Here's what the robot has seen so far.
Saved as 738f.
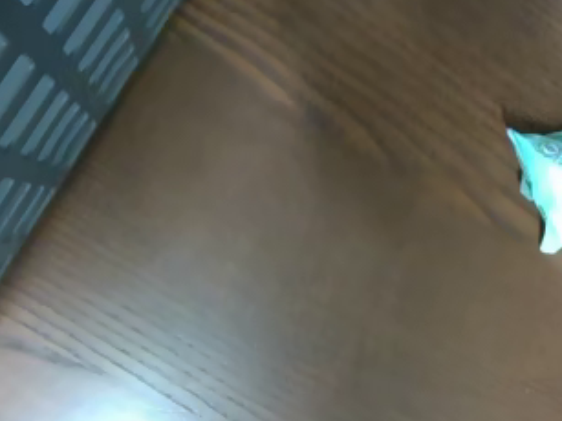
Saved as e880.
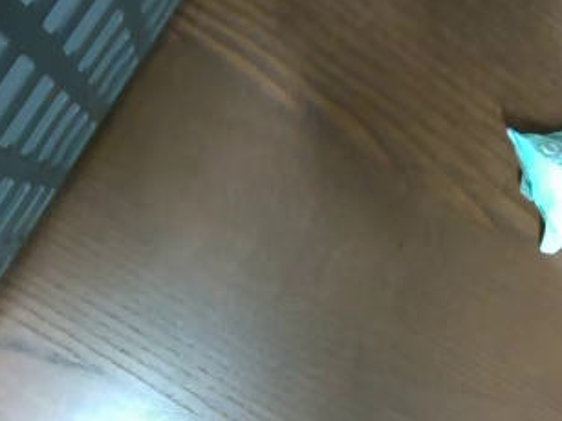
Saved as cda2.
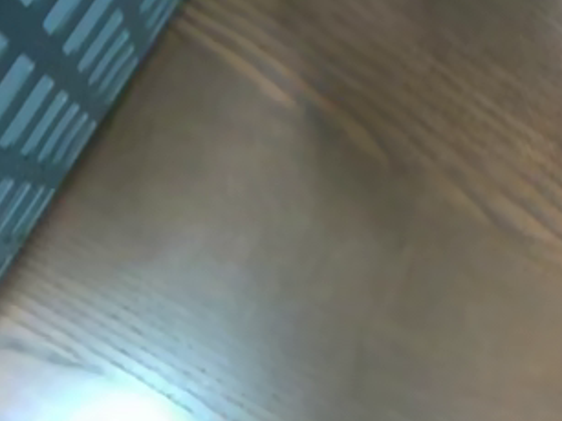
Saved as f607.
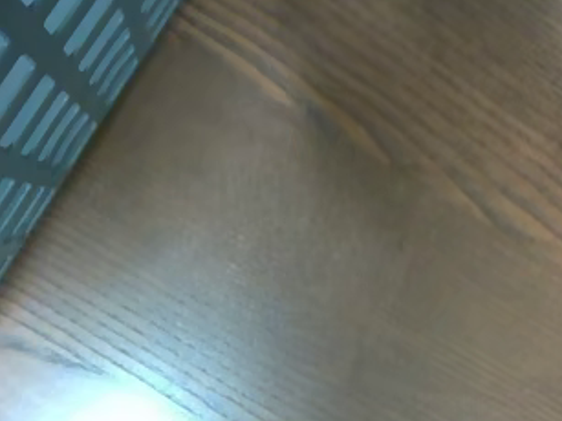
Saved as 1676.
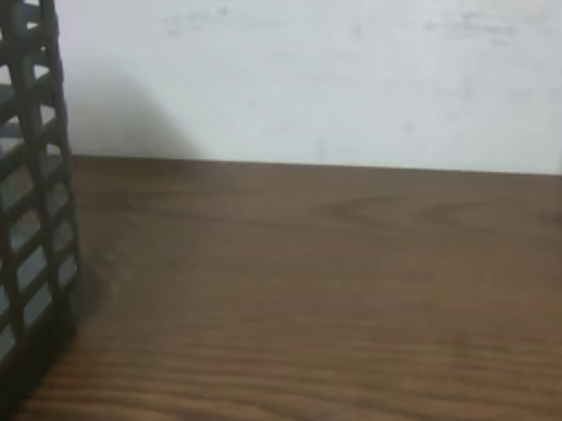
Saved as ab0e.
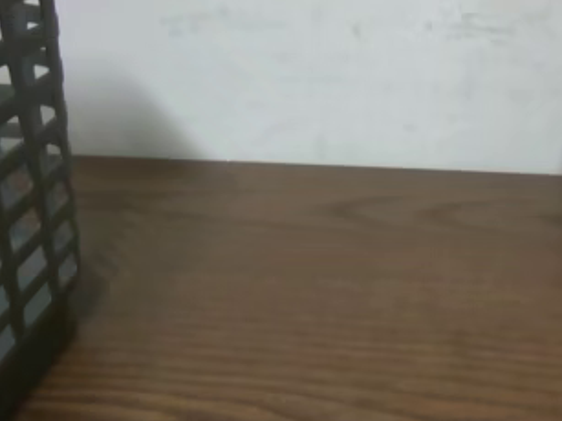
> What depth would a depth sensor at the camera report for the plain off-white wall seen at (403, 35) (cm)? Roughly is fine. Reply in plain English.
55cm, roughly.
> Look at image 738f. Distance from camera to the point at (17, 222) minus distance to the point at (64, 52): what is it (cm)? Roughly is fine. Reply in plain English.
Depth difference is 7cm.
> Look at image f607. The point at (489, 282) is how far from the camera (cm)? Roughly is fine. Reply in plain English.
Depth: 36cm.
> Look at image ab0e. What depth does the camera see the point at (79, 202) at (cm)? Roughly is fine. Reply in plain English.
It's about 57cm away.
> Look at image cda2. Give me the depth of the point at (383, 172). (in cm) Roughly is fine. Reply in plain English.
Somewhere near 36cm.
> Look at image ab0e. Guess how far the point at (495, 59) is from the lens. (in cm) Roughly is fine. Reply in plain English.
It's about 55cm away.
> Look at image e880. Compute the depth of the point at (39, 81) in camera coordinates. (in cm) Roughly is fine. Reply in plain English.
The depth is 24cm.
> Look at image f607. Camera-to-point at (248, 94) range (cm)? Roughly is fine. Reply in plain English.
Depth: 36cm.
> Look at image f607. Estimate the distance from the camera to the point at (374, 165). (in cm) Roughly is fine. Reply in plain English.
The camera is 36cm from the point at (374, 165).
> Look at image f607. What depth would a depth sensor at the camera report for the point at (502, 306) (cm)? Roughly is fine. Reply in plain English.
Roughly 36cm.
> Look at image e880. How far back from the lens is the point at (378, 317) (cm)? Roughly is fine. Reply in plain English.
Looks like 35cm.
